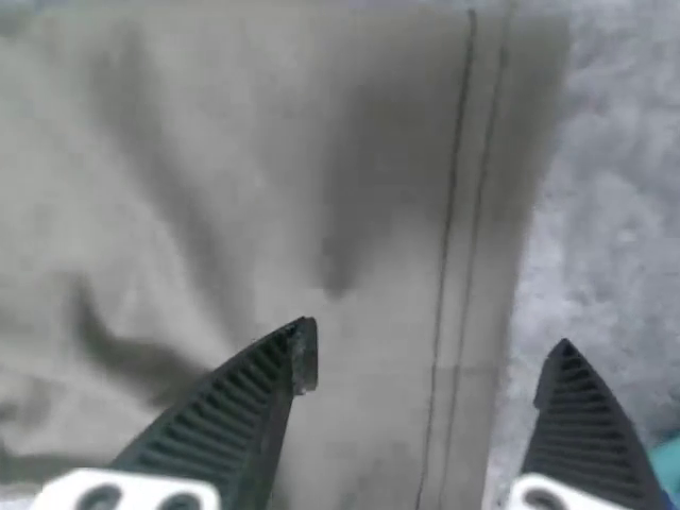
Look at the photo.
The spot at pixel (186,287) is at a depth of fifteen centimetres.
The distance between the lens and the spot at pixel (323,294) is fifteen centimetres.
As far as I can tell, the spot at pixel (347,239) is fourteen centimetres from the camera.
From the lens, the spot at pixel (574,129) is about twelve centimetres away.
As for the spot at pixel (66,462) and the spot at pixel (308,321), the farther away is the spot at pixel (66,462).
The distance between the lens and the spot at pixel (514,293) is fourteen centimetres.
